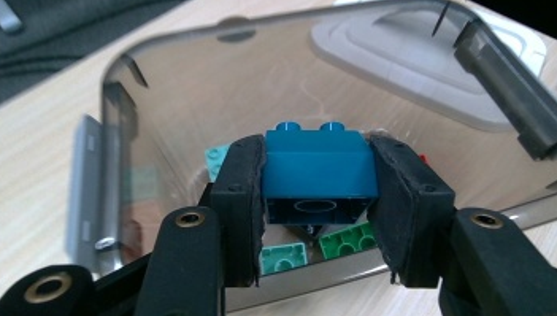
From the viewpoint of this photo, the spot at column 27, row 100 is 0.36 metres away.
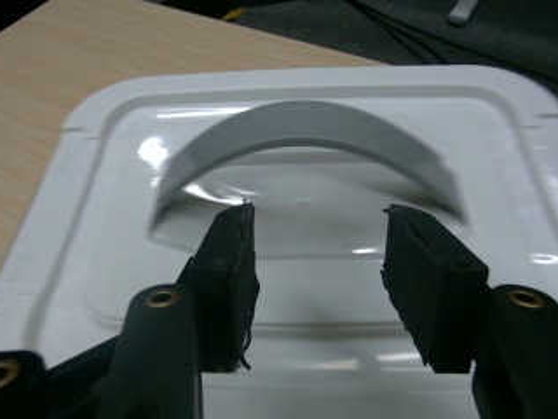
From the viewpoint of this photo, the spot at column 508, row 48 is 1.36 metres away.
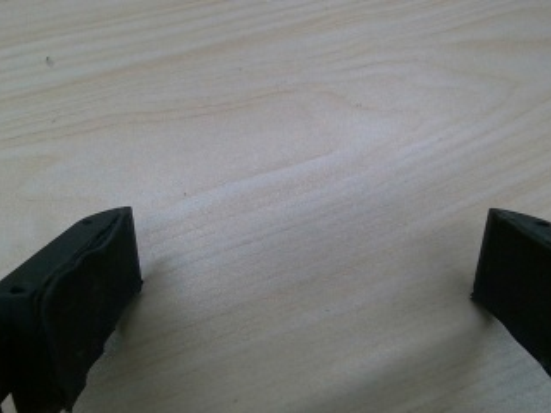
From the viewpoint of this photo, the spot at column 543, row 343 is 0.07 metres away.
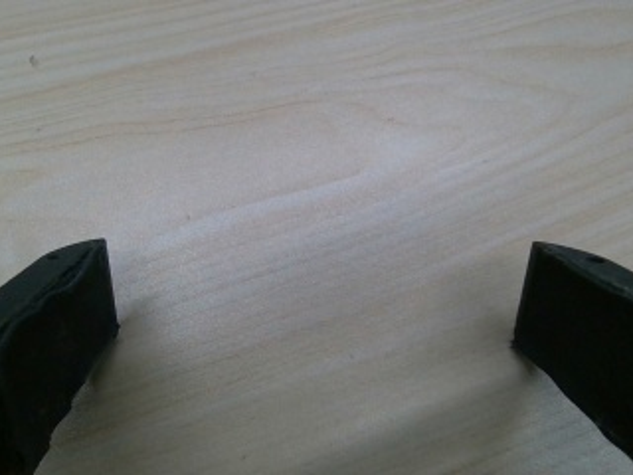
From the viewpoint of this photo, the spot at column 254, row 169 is 0.12 metres away.
